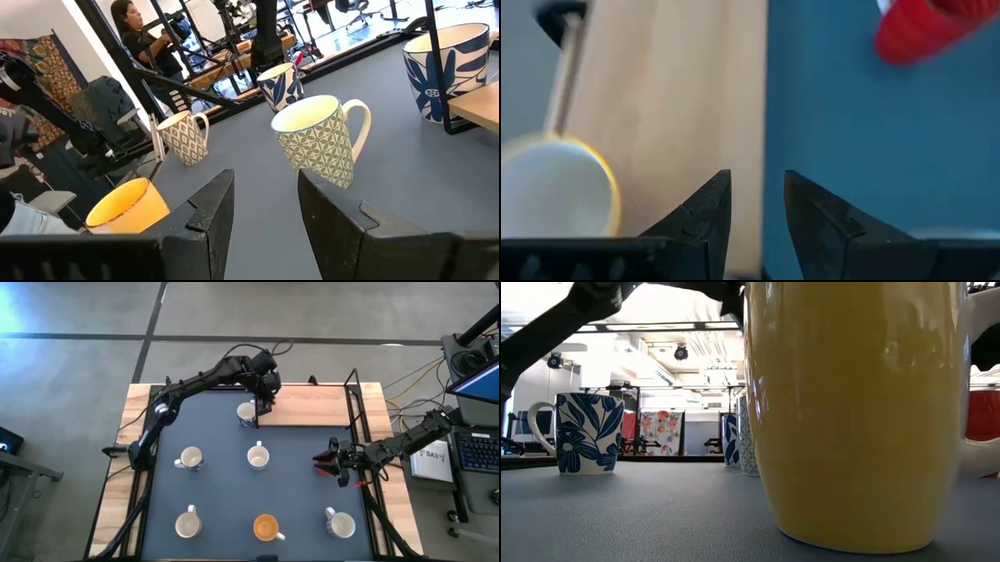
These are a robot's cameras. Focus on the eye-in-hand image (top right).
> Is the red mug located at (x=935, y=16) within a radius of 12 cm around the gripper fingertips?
nope
